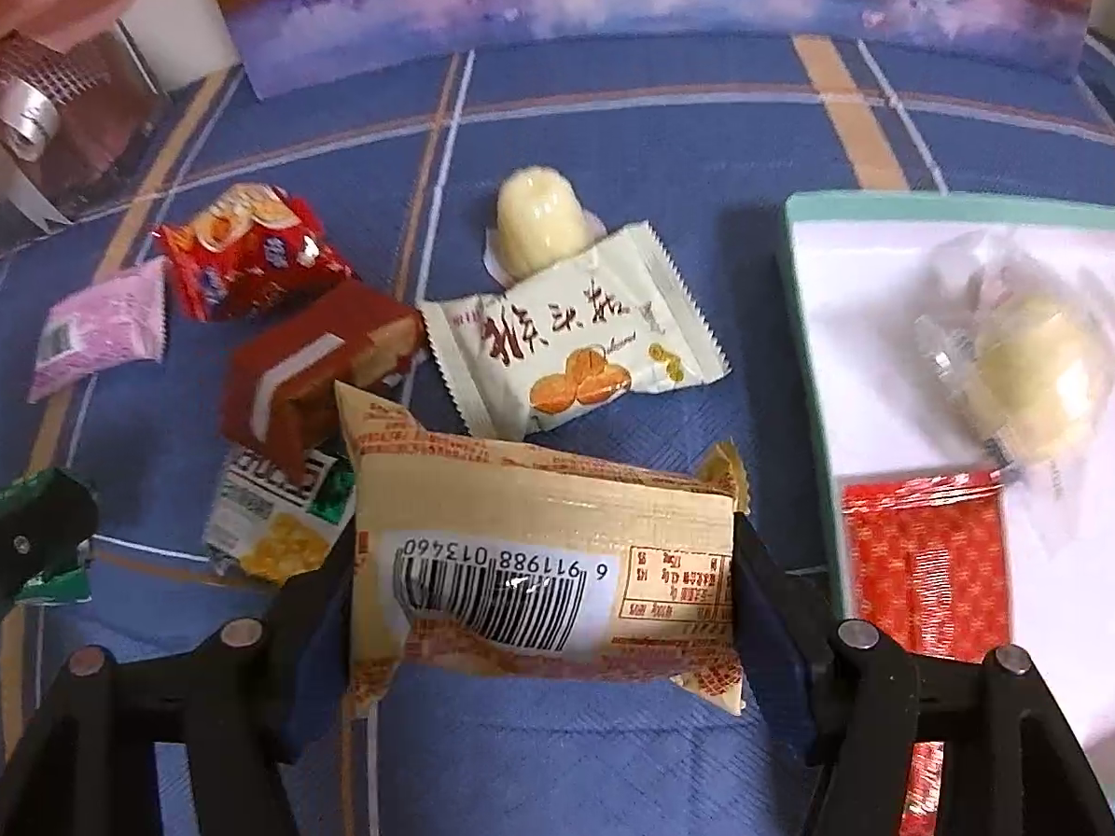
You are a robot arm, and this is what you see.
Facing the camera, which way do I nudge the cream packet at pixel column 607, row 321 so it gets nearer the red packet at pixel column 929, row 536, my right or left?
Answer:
left
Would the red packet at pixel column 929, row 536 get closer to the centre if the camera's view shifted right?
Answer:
yes
